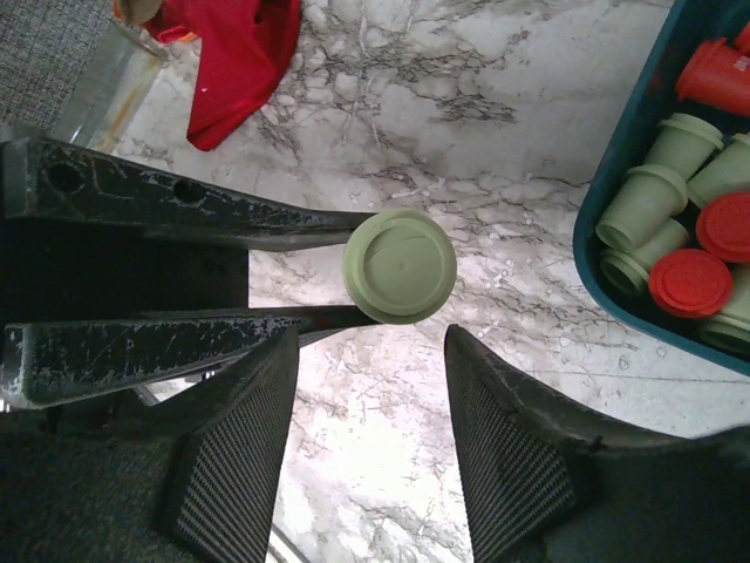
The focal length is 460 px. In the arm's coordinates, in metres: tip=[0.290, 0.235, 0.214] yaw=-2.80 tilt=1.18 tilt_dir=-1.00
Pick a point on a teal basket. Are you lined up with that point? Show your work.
Teal basket: pixel (696, 20)
Going straight down, the gripper lands at: (509, 370)
Gap right in the picture ≈ 0.131 m
Gap up in the picture ≈ 0.193 m
Picture right, in the arm's axes = (cos(yaw), sin(yaw)) = (cos(-2.80), sin(-2.80)) = (-0.942, -0.335)
Picture up, in the arm's axes = (-sin(yaw), cos(yaw)) = (0.335, -0.942)
Move = gap right × picture right + gap up × picture up = 0.131 × (-0.942, -0.335) + 0.193 × (0.335, -0.942) = (-0.059, -0.226) m
Target = tip + move = (0.290, 0.235) + (-0.059, -0.226) = (0.231, 0.009) m
Length of the move = √((-0.059)² + (-0.226)²) = 0.234 m
Lined up (within 0.02 m)? 0.234 ≥ 0.02, so no
